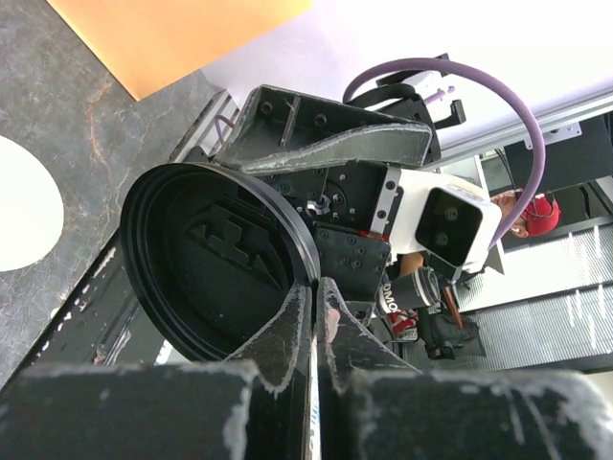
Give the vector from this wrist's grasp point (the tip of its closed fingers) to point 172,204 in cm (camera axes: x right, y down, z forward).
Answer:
(-5.8, -3.0, 2.5)

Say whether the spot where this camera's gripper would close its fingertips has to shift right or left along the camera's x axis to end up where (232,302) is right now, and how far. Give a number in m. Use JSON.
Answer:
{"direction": "left", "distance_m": 0.034}

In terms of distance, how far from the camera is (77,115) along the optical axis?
47.1cm

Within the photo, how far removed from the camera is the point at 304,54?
2.466 feet

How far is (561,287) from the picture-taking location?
416.9cm

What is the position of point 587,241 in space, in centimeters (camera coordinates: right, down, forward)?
(296.3, 11.6, 423.3)

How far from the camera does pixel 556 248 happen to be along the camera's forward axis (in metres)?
4.354

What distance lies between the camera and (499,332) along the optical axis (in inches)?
167.15

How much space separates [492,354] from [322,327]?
183.64 inches

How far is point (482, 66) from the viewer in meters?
0.727

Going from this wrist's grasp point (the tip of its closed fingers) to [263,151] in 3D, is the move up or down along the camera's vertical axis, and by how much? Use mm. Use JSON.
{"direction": "up", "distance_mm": 55}

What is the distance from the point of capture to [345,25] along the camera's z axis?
709 mm

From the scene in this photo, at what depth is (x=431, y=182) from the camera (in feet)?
0.889

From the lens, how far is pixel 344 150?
205 millimetres

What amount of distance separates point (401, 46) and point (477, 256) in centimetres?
57.9

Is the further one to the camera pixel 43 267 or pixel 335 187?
pixel 43 267

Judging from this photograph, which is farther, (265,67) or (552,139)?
(552,139)

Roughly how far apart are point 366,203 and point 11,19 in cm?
42.8

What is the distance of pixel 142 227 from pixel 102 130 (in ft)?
1.263

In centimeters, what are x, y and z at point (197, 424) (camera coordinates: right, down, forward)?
(-0.8, 1.4, 3.0)

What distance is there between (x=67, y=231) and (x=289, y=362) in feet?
1.366

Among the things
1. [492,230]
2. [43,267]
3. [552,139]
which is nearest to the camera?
[492,230]

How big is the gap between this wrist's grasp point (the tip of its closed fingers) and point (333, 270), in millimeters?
119

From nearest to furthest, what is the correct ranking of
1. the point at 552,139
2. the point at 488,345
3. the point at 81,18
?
the point at 81,18, the point at 552,139, the point at 488,345

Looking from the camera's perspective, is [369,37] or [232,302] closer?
[232,302]

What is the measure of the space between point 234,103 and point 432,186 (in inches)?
25.38

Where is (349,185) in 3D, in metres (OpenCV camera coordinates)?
(0.027, -0.028, 0.261)
